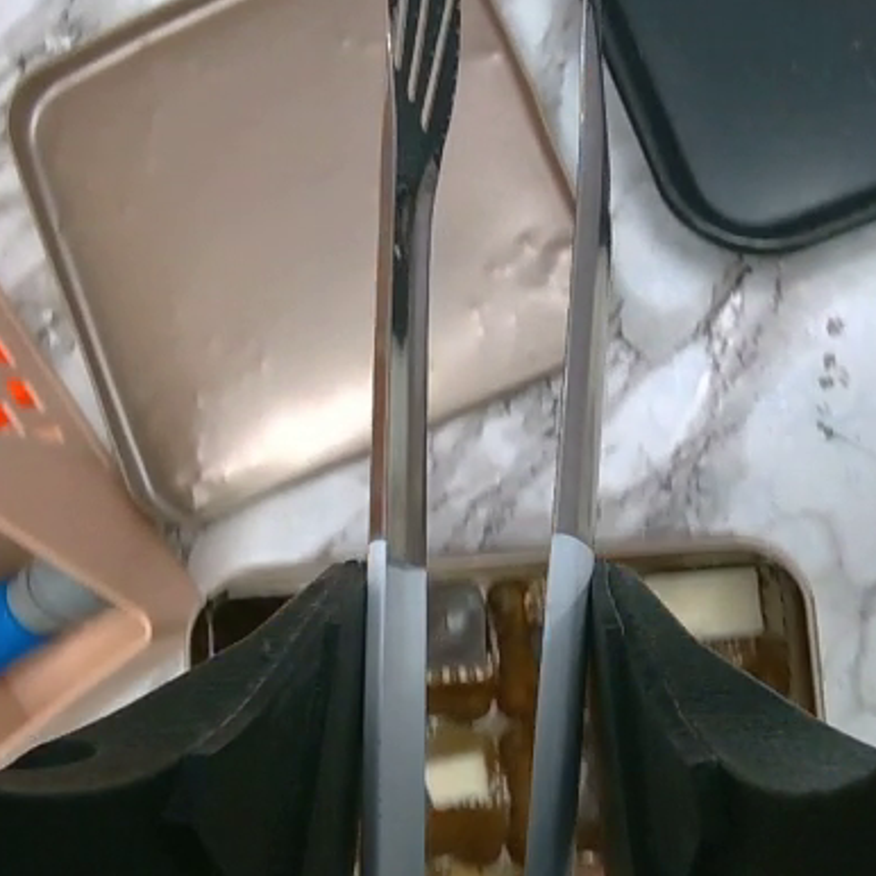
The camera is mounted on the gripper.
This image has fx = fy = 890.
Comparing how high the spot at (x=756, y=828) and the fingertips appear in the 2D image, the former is lower.
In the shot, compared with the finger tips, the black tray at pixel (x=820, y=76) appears higher.
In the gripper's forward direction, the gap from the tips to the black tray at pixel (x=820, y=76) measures 22.1 cm.
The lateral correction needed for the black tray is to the right.
